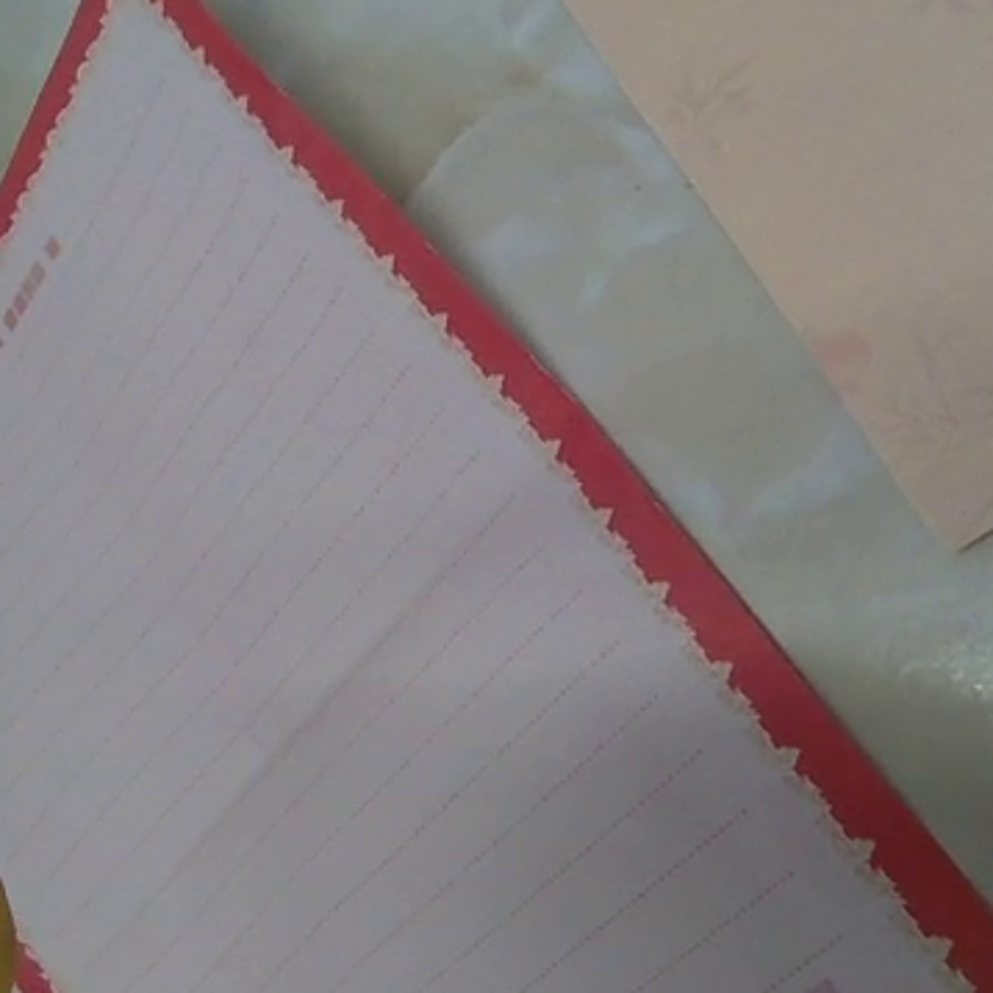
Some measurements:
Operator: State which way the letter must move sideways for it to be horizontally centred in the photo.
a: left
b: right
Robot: b
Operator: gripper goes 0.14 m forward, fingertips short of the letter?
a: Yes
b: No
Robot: b
